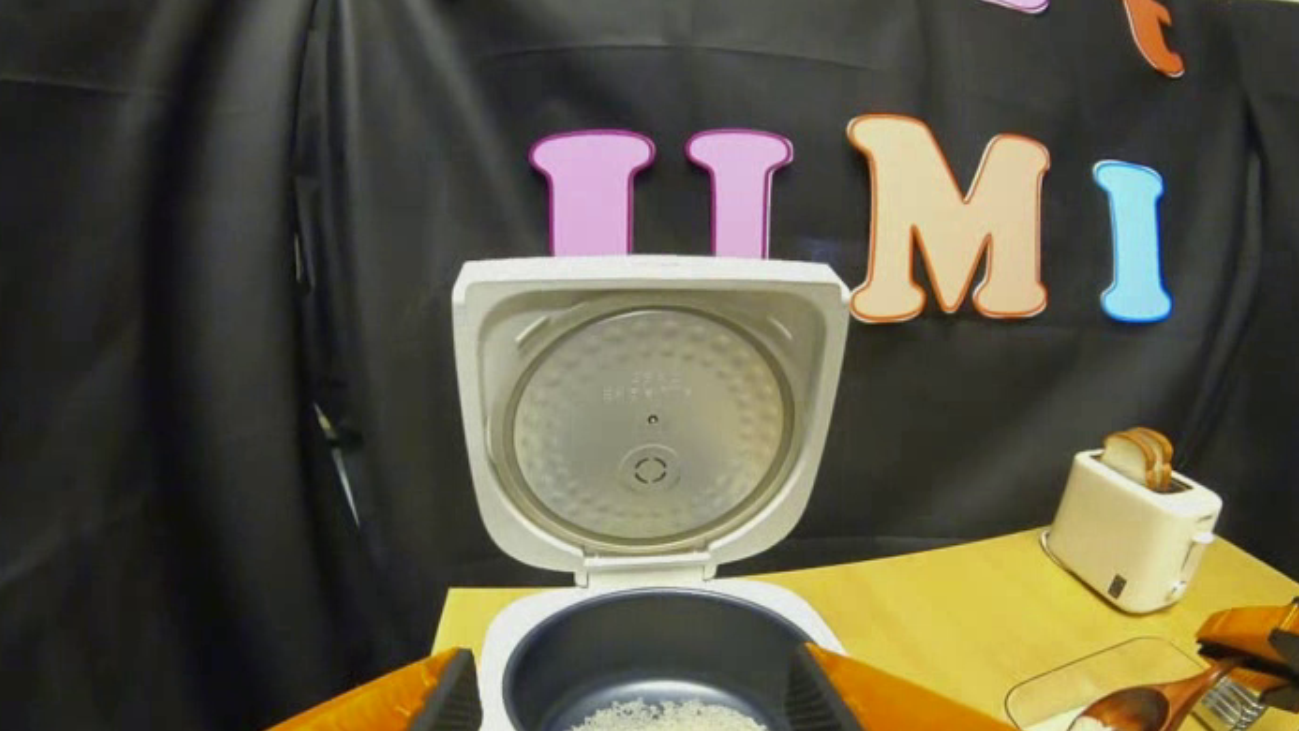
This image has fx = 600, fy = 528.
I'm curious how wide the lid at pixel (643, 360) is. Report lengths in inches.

I'd say 8.7 inches.

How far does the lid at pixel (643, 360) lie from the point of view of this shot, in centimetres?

Around 33.6 centimetres.

